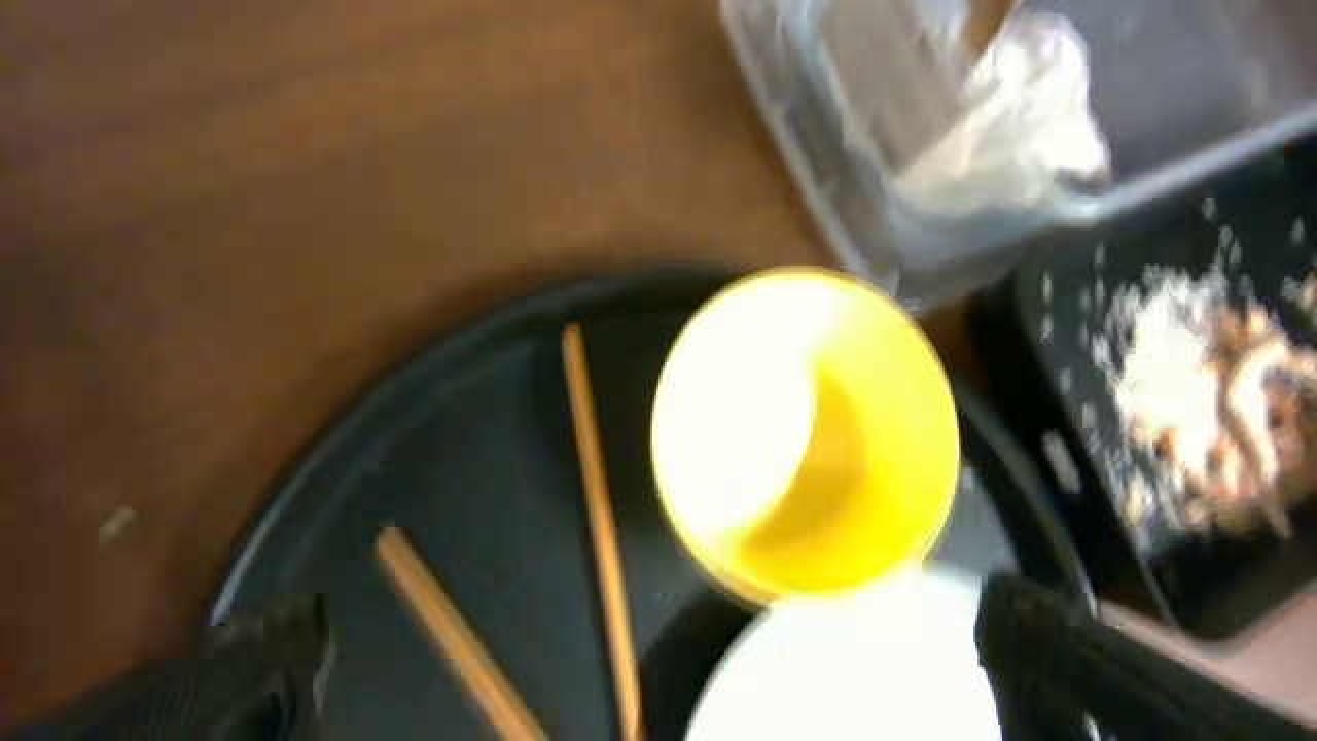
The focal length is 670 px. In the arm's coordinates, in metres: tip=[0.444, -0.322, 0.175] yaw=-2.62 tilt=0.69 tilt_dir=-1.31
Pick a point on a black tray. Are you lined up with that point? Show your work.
Black tray: pixel (441, 460)
Where the gripper would land if it went straight down: (562, 548)
Offset right in the image ≈ -0.048 m
Offset up in the image ≈ 0.033 m
Image right, in the arm's axes = (cos(yaw), sin(yaw)) = (cos(-2.62), sin(-2.62)) = (-0.867, -0.498)
Image up, in the arm's axes = (-sin(yaw), cos(yaw)) = (0.498, -0.867)
Move = offset right × image right + offset up × image up = -0.048 × (-0.867, -0.498) + 0.033 × (0.498, -0.867) = (0.058, -0.005) m
New position = tip + move = (0.444, -0.322) + (0.058, -0.005) = (0.502, -0.327) m
Length of the move = √(0.058² + (-0.005)²) = 0.058 m
Lined up (within 0.02 m)? 0.058 ≥ 0.02, so no
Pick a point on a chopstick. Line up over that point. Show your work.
Chopstick: pixel (573, 346)
Where the gripper would land if it went straight down: (562, 548)
Offset right in the image ≈ 0.001 m
Offset up in the image ≈ 0.079 m
Image right, in the arm's axes = (cos(yaw), sin(yaw)) = (cos(-2.62), sin(-2.62)) = (-0.867, -0.498)
Image up, in the arm's axes = (-sin(yaw), cos(yaw)) = (0.498, -0.867)
Move = offset right × image right + offset up × image up = 0.001 × (-0.867, -0.498) + 0.079 × (0.498, -0.867) = (0.038, -0.069) m
New position = tip + move = (0.444, -0.322) + (0.038, -0.069) = (0.482, -0.391) m
Length of the move = √(0.038² + (-0.069)²) = 0.079 m
Lined up before the move (within 0.02 m)? 0.079 ≥ 0.02, so no
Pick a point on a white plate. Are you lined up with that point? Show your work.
White plate: pixel (848, 667)
Where the gripper would land if it went straight down: (562, 548)
Offset right in the image ≈ 0.121 m
Offset up in the image ≈ -0.049 m
Image right, in the arm's axes = (cos(yaw), sin(yaw)) = (cos(-2.62), sin(-2.62)) = (-0.867, -0.498)
Image up, in the arm's axes = (-sin(yaw), cos(yaw)) = (0.498, -0.867)
Move = offset right × image right + offset up × image up = 0.121 × (-0.867, -0.498) + (-0.049) × (0.498, -0.867) = (-0.129, -0.018) m
New position = tip + move = (0.444, -0.322) + (-0.129, -0.018) = (0.315, -0.340) m
Length of the move = √((-0.129)² + (-0.018)²) = 0.130 m
Lined up (within 0.02 m)? 0.130 ≥ 0.02, so no
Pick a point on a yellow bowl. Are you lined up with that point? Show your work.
Yellow bowl: pixel (803, 435)
Where the gripper would land if it went straight down: (562, 548)
Offset right in the image ≈ 0.101 m
Offset up in the image ≈ 0.048 m
Image right, in the arm's axes = (cos(yaw), sin(yaw)) = (cos(-2.62), sin(-2.62)) = (-0.867, -0.498)
Image up, in the arm's axes = (-sin(yaw), cos(yaw)) = (0.498, -0.867)
Move = offset right × image right + offset up × image up = 0.101 × (-0.867, -0.498) + 0.048 × (0.498, -0.867) = (-0.064, -0.092) m
New position = tip + move = (0.444, -0.322) + (-0.064, -0.092) = (0.380, -0.414) m
Length of the move = √((-0.064)² + (-0.092)²) = 0.112 m
Lined up (within 0.02 m)? 0.112 ≥ 0.02, so no
